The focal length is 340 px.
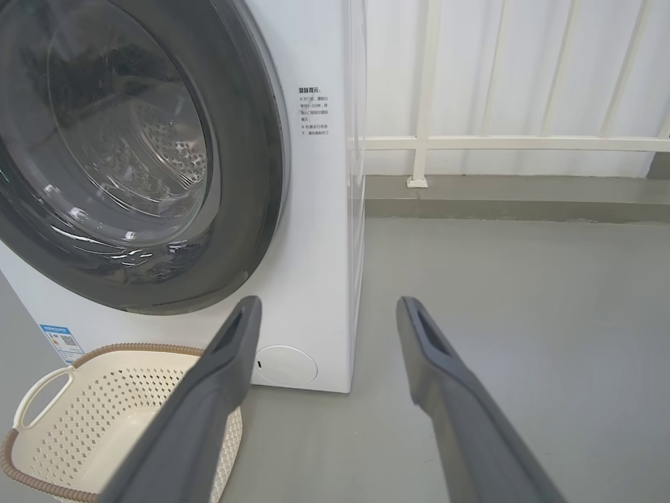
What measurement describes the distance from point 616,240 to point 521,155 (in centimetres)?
39.1

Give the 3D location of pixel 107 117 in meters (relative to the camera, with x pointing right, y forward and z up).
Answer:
(-0.281, 0.401, 0.166)

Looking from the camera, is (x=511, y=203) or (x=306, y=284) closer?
(x=306, y=284)

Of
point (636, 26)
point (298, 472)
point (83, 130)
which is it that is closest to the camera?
point (83, 130)

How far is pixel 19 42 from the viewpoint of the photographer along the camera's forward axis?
343mm

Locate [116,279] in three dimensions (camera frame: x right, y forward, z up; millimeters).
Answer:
(-300, 451, -39)

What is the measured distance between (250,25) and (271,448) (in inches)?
21.29

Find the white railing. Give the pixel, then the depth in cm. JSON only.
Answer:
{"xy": [555, 142], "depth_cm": 107.7}

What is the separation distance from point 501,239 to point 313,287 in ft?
2.55

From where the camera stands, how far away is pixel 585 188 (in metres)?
1.16

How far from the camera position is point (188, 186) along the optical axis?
0.43m

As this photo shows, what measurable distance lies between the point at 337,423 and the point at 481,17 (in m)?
1.09

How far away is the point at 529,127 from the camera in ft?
3.58

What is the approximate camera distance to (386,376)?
24.39 inches

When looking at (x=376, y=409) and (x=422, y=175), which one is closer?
(x=376, y=409)

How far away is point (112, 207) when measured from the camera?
0.47 metres

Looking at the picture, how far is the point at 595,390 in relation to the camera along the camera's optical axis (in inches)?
22.87

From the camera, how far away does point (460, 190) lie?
1.17m
